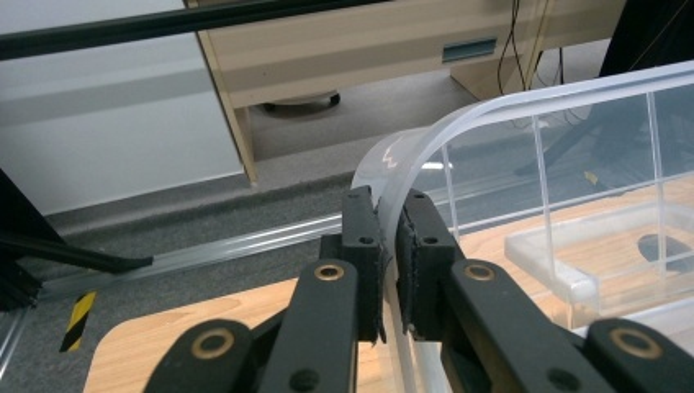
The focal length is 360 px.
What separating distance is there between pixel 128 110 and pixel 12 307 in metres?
0.67

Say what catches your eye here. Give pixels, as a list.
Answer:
- raised lid [457,130]

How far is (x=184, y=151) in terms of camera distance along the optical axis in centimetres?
125.2

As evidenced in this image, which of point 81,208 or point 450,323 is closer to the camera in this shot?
point 450,323

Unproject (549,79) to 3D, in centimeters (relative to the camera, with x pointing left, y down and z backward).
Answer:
(-95.9, -55.5, -168.0)

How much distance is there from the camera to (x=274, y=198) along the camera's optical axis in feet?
4.46

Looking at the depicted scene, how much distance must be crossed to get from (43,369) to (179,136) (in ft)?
2.45

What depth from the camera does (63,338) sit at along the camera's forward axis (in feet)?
3.21

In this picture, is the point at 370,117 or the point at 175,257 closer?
the point at 175,257

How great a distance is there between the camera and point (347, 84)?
4.178 feet

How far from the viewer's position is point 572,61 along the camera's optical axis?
71.29 inches

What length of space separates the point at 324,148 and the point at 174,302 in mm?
851

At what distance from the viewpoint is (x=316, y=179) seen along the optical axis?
1.43m

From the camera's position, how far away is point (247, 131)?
153.8cm

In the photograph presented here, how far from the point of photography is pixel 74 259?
103.9 cm

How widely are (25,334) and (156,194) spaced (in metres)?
0.57

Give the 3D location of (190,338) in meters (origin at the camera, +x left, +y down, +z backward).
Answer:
(0.026, 0.023, -0.058)

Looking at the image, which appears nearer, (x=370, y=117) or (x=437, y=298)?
(x=437, y=298)
